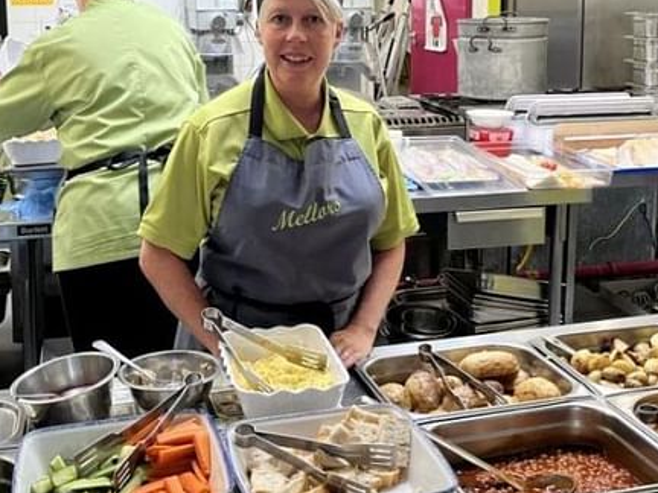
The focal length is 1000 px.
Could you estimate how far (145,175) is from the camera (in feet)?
7.76

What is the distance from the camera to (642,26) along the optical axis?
3.71 m

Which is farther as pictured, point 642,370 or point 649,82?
point 649,82

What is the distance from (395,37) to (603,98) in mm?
2795

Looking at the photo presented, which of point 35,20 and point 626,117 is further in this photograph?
point 35,20

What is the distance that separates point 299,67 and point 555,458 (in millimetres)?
710

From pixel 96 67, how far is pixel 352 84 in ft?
10.1

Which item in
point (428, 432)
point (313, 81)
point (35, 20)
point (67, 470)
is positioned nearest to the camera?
point (67, 470)

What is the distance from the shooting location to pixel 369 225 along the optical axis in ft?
5.63

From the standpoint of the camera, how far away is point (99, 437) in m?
1.22

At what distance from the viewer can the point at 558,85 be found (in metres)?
4.96

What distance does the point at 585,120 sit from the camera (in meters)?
3.38

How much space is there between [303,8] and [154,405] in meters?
0.66

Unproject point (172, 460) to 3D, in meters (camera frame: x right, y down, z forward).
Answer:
(-0.19, 0.26, 1.18)

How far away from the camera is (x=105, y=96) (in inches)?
92.4

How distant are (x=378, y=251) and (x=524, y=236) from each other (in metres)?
1.30

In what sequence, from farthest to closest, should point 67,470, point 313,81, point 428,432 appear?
point 313,81
point 428,432
point 67,470

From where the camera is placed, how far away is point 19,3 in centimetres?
504

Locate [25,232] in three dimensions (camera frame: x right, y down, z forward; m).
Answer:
(-0.78, -0.04, 2.51)

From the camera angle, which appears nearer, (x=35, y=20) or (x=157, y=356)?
(x=157, y=356)

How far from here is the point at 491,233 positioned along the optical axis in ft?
9.87

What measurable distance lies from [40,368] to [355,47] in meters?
4.19

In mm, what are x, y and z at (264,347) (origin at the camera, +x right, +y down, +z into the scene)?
(-97, 151, 1490)
